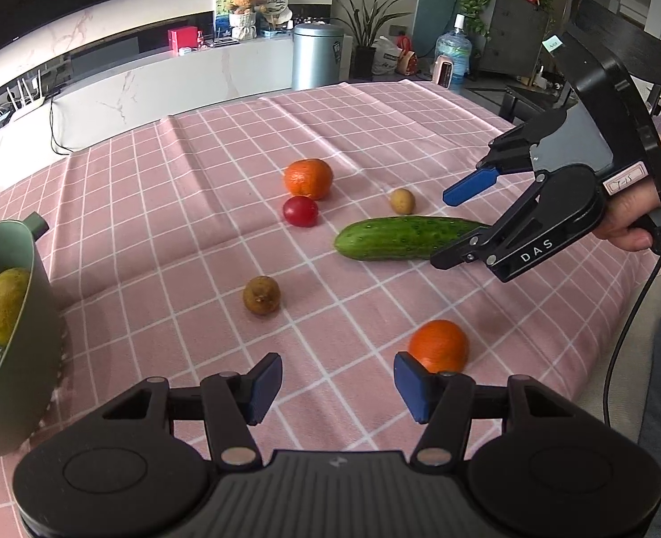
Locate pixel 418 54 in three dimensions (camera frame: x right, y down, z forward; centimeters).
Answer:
(69.4, -173.2, 222.4)

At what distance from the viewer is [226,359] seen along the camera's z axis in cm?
21.2

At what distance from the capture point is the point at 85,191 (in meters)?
0.331

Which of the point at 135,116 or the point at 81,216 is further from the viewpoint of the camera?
the point at 135,116

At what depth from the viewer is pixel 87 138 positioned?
118.1 centimetres

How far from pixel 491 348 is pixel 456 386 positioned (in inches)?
6.40

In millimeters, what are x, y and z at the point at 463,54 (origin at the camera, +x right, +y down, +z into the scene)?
(964, -1592, 1946)

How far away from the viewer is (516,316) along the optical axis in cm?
25.2

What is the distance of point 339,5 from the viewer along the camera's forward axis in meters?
1.609

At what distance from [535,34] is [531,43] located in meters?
0.131

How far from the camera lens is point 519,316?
25.2 centimetres

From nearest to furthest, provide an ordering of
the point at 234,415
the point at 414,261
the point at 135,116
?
the point at 234,415, the point at 414,261, the point at 135,116

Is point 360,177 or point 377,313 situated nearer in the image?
point 377,313

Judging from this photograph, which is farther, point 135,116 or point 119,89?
point 135,116

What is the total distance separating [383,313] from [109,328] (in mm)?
214

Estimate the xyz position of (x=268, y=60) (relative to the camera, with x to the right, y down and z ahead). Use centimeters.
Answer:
(-33.0, -108.6, 148.0)

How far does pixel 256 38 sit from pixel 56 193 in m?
1.563

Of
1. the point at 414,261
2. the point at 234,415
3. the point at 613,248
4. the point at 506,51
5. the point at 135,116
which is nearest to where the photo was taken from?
the point at 234,415

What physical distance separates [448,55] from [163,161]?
241.1cm

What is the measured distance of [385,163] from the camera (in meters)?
0.389

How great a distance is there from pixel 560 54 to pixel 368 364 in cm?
23.6

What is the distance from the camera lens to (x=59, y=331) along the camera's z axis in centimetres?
19.2

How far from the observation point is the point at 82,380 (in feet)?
0.602
